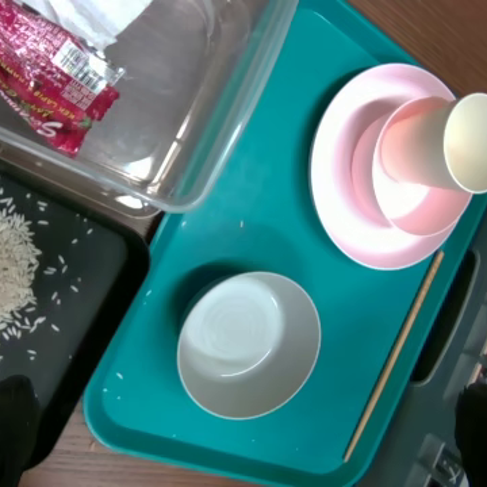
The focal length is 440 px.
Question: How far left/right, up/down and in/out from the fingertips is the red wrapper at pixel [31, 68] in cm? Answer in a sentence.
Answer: To bring the fingertips to the red wrapper at pixel [31, 68], the gripper must move 12.6 cm to the left, 5.3 cm up and 20.2 cm forward.

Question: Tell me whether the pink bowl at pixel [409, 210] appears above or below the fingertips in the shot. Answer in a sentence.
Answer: In the shot, the pink bowl at pixel [409, 210] is above the fingertips.

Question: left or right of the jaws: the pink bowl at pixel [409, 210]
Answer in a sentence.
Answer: To center on the pink bowl at pixel [409, 210], the arm must translate right.

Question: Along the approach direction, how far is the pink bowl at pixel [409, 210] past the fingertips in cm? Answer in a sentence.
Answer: Along the gripper's pointing direction, the pink bowl at pixel [409, 210] lies ahead of the fingertips by 31.1 cm.

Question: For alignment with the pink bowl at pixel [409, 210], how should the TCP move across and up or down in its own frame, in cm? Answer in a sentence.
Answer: Aligning the claw with the pink bowl at pixel [409, 210] in the gripper's frame takes 14.9 cm to the right and 7.9 cm down.

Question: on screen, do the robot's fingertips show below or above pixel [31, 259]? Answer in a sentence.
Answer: The robot's fingertips appear below pixel [31, 259] in the picture.

